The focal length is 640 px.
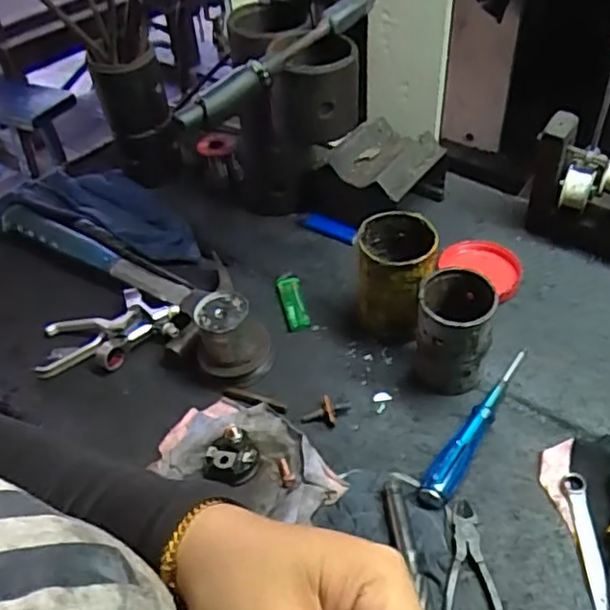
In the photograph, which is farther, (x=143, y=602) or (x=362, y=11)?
(x=362, y=11)

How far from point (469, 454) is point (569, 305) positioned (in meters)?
0.231

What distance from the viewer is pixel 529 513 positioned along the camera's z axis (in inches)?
20.30

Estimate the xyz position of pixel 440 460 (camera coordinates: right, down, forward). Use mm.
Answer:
(115, 132, 539)

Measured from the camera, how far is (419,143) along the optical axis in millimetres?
740

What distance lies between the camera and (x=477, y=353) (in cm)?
56.2

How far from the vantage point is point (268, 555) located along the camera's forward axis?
227mm

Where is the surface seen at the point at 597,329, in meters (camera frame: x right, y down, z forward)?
(0.302, 0.025, 0.642)

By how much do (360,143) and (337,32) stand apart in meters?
0.152

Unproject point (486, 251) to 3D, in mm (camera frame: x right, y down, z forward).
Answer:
(209, -62, 725)

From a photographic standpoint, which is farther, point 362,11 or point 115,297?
point 115,297

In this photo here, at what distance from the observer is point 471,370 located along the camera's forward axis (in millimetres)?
576

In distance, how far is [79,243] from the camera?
0.788 m

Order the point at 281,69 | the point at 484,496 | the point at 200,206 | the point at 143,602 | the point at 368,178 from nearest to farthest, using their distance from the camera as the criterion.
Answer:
the point at 143,602 → the point at 484,496 → the point at 281,69 → the point at 368,178 → the point at 200,206

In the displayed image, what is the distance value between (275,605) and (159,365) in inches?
19.24

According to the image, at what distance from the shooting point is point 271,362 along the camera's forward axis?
2.141ft

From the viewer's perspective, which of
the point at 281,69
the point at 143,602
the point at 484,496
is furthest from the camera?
the point at 281,69

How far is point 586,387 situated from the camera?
0.597 metres

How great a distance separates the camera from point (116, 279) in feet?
2.476

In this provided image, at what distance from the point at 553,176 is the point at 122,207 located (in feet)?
1.833

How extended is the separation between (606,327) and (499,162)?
2.296ft

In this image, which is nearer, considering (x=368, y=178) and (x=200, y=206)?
(x=368, y=178)

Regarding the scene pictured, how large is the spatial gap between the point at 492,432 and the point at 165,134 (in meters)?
0.565
